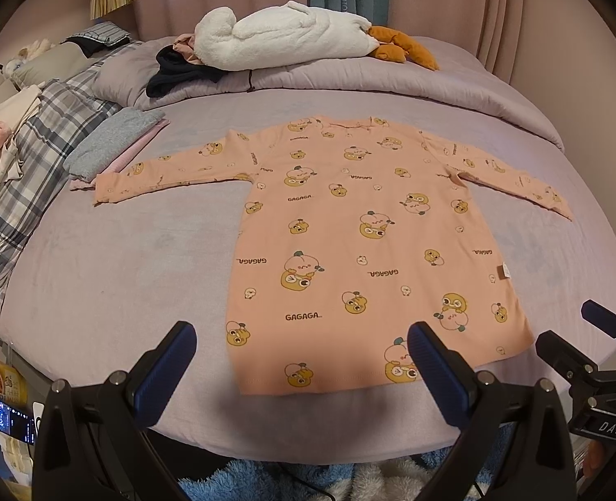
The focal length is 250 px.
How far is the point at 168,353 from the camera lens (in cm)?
8.1

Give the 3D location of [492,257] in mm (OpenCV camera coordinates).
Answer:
(253, 9, 279)

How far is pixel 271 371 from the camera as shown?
0.221 meters

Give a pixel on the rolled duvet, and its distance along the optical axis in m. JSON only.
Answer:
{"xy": [386, 83], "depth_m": 0.532}

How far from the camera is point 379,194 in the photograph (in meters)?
0.345

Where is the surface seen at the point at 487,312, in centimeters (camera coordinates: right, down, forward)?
(21.2, 7.3, 23.7)

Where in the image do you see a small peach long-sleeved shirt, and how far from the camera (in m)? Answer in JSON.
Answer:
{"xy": [358, 239], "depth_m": 0.305}

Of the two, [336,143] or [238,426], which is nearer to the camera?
[238,426]

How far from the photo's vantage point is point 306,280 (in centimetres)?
27.6

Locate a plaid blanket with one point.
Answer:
(46,148)

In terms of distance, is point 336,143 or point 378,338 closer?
point 378,338

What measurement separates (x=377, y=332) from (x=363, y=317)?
22mm

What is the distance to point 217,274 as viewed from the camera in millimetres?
286

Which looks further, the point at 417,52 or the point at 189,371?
the point at 417,52

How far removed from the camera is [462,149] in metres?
0.423

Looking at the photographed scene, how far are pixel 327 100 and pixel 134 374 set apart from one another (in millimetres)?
633

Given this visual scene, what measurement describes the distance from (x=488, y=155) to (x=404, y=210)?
1.033 feet

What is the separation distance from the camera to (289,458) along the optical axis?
177mm

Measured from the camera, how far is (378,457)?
0.574 ft

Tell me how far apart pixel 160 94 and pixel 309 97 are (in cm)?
46.9

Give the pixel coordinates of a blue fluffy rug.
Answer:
(263, 485)
